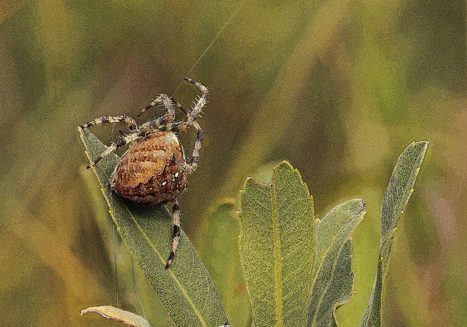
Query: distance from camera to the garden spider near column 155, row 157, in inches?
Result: 3.9 inches
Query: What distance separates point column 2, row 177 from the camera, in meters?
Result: 0.148 meters
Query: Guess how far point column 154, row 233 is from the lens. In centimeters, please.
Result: 9.3 centimeters
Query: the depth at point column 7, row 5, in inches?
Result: 5.7 inches
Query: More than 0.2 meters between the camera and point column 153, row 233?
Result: No
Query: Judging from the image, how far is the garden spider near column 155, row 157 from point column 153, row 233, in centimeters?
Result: 1.3 centimeters
